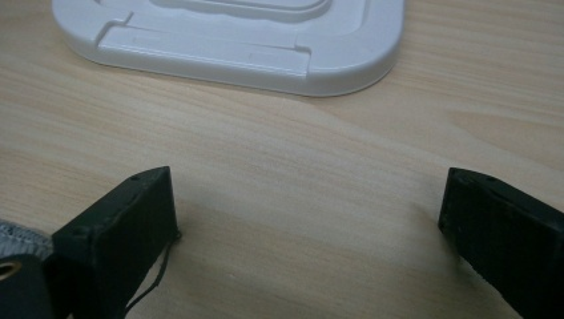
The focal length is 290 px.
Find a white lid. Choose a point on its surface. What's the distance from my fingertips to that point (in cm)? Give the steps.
Where the fingertips would meet: pixel (304, 176), depth ≈ 11.2 cm
White lid: pixel (266, 53), depth ≈ 12.4 cm
Forward = object depth - fingertip depth = 12.4 - 11.2 = 1.2 cm
Right of the fingertips ≈ -1.5 cm
Down from the fingertips ≈ -5.2 cm
Total distance = sqrt(forward^2 + right^2 + down^2) = sqrt(1.2^2 + (-1.5)^2 + (-5.2)^2) = 5.5 cm
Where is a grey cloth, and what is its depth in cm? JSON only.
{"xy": [20, 234], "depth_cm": 7.0}
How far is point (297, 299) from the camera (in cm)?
8.9
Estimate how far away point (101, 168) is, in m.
0.11
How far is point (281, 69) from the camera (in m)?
0.12
